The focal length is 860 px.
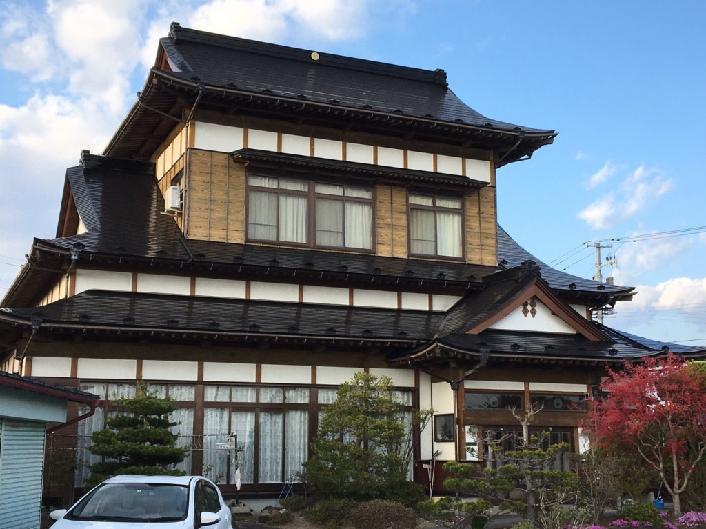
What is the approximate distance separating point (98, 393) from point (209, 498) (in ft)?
25.8

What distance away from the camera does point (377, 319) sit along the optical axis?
72.0 feet

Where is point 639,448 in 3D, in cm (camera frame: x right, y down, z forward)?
(613, 394, 1842)

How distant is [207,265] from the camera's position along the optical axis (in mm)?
20469

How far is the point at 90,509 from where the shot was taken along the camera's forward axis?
10906mm

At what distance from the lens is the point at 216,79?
22.4 metres

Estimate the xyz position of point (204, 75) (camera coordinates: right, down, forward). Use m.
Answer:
(-3.88, -4.93, 22.47)

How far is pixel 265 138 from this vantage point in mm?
22422

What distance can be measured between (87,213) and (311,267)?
587 cm

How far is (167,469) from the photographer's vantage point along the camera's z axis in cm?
1711

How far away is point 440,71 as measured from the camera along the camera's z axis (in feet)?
89.2

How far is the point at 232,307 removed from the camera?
20906 millimetres

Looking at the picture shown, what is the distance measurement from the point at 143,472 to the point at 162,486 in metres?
4.98

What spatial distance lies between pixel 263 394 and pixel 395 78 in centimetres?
1117

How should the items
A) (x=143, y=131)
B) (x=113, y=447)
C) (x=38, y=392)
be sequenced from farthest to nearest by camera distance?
1. (x=143, y=131)
2. (x=113, y=447)
3. (x=38, y=392)

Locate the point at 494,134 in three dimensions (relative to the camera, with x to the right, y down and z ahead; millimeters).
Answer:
(3925, -3591, 23844)

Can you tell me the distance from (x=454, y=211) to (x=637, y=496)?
9195 mm

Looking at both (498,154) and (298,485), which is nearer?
(298,485)

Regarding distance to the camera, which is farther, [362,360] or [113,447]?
[362,360]

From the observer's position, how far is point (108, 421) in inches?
673

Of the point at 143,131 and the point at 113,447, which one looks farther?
the point at 143,131

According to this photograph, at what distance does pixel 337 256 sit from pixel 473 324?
166 inches

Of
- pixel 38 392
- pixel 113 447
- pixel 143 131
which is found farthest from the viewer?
pixel 143 131
